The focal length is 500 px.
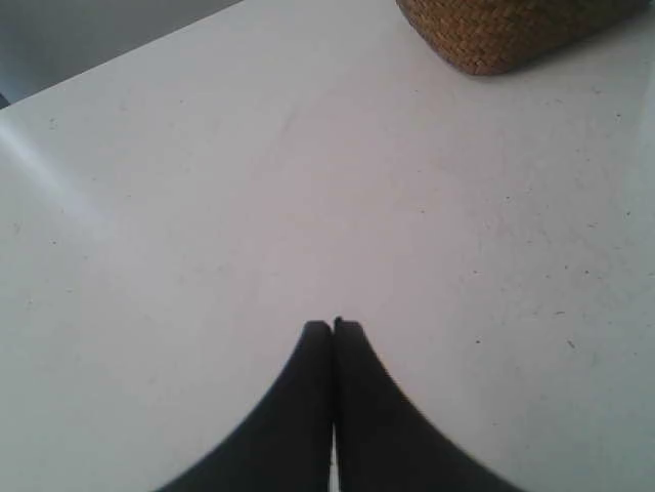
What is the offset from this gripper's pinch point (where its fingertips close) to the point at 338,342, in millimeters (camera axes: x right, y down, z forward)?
(1, -8, -17)

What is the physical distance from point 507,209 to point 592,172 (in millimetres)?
53

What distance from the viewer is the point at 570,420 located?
0.692 ft

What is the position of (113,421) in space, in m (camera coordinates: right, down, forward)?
(-0.117, 0.109, 0.281)

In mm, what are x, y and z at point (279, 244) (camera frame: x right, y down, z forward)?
(-30, 14, 333)

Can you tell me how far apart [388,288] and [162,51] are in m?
0.502

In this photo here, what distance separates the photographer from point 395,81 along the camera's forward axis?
0.422 m

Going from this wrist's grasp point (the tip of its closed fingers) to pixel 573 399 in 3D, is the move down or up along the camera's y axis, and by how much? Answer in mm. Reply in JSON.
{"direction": "down", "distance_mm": 43}

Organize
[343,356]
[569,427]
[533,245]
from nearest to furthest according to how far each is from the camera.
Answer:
[343,356]
[569,427]
[533,245]

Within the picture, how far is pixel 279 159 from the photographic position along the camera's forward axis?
400mm

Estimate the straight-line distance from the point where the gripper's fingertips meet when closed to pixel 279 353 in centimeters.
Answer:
16.4

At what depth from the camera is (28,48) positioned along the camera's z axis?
1027 mm

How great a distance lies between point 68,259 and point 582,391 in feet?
1.184

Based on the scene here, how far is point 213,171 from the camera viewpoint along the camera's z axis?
1.371 feet

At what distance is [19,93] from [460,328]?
117.9 centimetres

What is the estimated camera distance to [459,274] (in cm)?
27.4

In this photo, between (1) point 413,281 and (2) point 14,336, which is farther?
(2) point 14,336

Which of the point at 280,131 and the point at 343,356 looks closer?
the point at 343,356

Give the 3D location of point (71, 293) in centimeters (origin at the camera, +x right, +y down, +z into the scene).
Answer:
(-18.4, 5.1, 36.7)

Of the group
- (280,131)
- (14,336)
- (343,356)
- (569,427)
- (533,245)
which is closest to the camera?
(343,356)

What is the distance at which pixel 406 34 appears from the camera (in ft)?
1.539

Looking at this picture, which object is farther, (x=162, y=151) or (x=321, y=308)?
(x=162, y=151)

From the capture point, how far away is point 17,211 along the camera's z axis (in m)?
0.474

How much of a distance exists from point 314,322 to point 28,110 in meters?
0.568

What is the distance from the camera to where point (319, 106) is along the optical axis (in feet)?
1.423

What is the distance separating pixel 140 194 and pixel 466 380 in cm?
31.0

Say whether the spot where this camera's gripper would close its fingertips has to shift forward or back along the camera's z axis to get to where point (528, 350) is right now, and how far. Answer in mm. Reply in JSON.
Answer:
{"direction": "forward", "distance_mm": 116}
